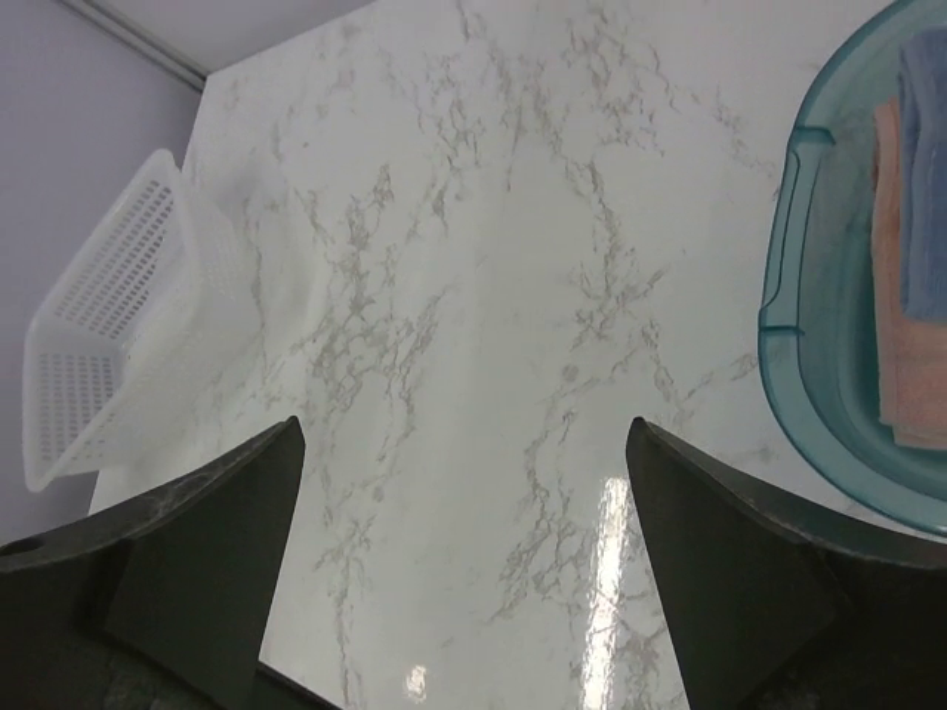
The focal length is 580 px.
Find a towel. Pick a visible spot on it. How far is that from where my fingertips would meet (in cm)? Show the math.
Where the fingertips would meet: pixel (463, 437), depth ≈ 14.9 cm
Towel: pixel (922, 82), depth ≈ 25.1 cm
Ahead = object depth - fingertip depth = 25.1 - 14.9 = 10.2 cm
Right of the fingertips ≈ 20.0 cm
Down from the fingertips ≈ -14.1 cm
Straight-line distance = sqrt(ahead^2 + right^2 + down^2) = sqrt(10.2^2 + 20.0^2 + (-14.1)^2) = 26.5 cm
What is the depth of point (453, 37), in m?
0.566
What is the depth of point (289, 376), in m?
0.586
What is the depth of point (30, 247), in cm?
74.8
